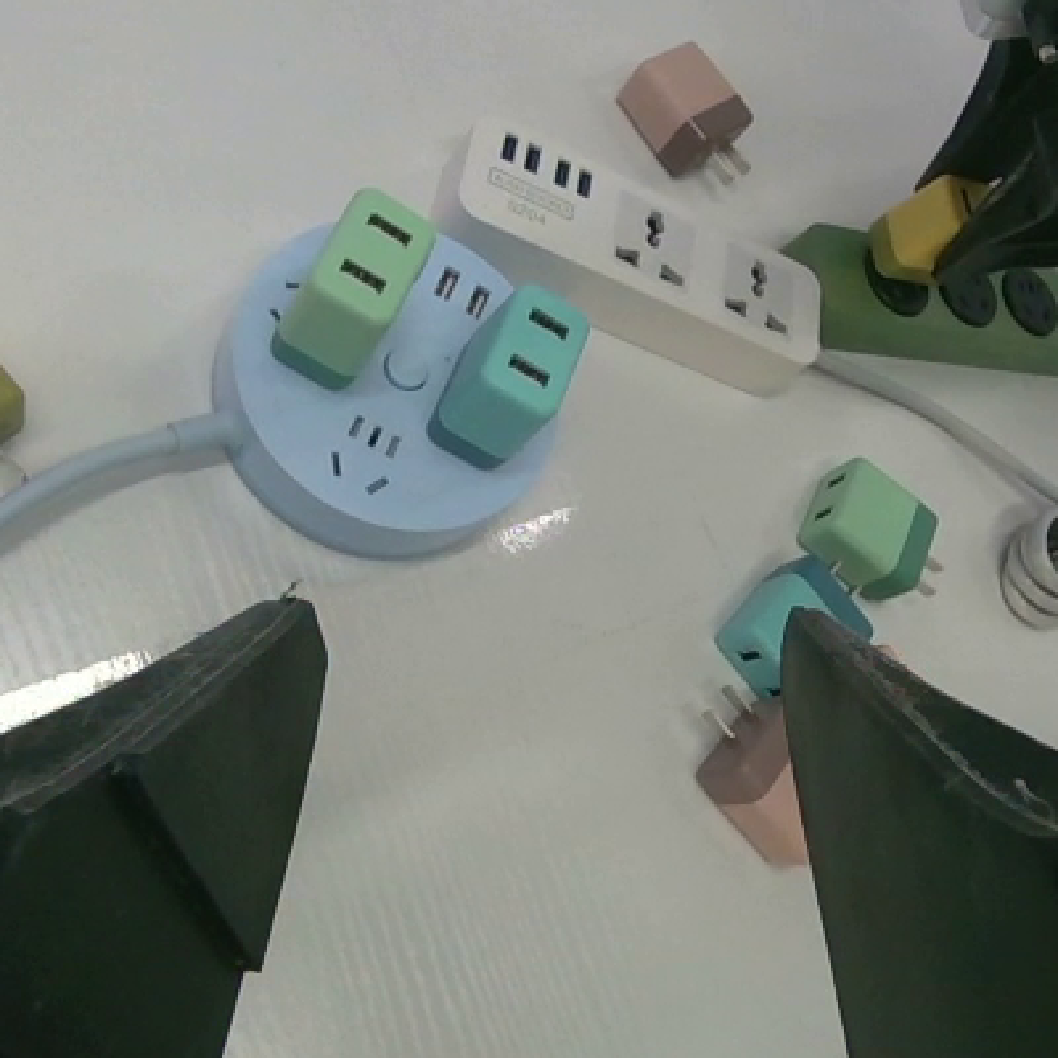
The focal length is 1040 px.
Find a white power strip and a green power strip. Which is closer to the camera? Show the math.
White power strip: pixel (657, 279), depth: about 38.5 cm
Green power strip: pixel (1032, 324), depth: about 49.1 cm
Comparison: 38.5 < 49.1
Answer: white power strip
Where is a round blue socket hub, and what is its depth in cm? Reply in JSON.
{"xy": [345, 464], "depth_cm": 30.6}
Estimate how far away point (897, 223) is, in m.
0.43
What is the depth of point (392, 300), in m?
0.28
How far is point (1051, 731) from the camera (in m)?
0.46
